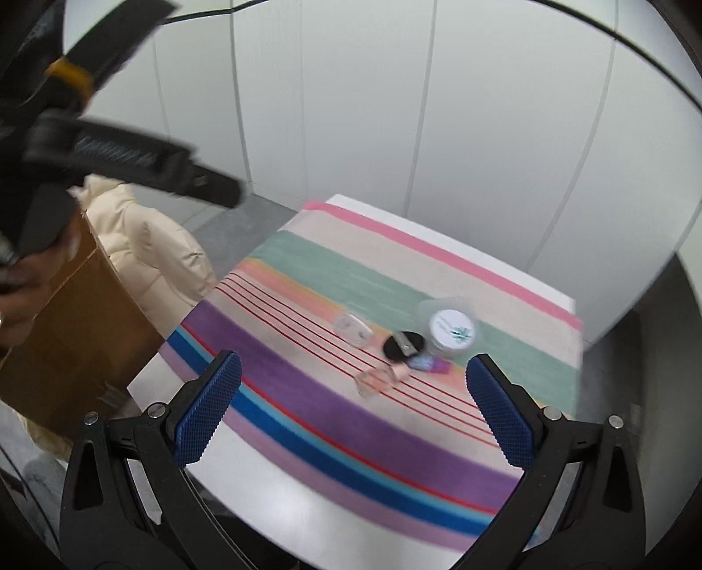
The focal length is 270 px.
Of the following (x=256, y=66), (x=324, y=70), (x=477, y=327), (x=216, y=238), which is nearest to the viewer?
(x=477, y=327)

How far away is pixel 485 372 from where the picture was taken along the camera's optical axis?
0.301 ft

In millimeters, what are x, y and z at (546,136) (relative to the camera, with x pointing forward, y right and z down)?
(466, 475, -343)

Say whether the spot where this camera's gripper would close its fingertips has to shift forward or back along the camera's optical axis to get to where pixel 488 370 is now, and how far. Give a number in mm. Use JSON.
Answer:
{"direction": "back", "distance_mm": 38}

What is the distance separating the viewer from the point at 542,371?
0.967 ft

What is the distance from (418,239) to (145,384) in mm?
483

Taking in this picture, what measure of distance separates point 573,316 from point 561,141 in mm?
426

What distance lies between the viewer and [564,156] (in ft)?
1.52

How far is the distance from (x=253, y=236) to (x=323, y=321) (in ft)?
2.91

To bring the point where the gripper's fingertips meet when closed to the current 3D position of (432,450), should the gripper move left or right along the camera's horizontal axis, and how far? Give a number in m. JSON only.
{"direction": "right", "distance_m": 0.086}

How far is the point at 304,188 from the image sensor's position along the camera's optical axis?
110.0 cm

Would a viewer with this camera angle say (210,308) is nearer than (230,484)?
No

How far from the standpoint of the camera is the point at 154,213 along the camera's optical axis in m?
0.39

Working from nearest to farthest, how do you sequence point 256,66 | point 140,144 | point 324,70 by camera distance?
1. point 140,144
2. point 324,70
3. point 256,66

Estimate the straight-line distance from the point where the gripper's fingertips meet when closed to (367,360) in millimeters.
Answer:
192

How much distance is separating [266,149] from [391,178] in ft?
2.00

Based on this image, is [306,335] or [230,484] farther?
[306,335]

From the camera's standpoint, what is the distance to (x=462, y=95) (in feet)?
1.74

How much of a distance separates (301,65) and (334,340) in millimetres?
894

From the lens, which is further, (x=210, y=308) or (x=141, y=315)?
(x=210, y=308)

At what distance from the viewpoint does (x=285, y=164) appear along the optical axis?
3.498 feet

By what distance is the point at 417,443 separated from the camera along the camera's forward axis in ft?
0.80

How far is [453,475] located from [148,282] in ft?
1.90

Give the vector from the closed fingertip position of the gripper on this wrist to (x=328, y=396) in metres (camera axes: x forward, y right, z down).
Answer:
(0.150, -0.026, 0.095)

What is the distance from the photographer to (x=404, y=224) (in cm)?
48.4

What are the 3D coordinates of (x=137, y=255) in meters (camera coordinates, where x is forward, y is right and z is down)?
(0.442, -0.453, -0.047)

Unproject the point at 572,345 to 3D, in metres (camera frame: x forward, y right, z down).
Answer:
(0.319, 0.357, 0.109)
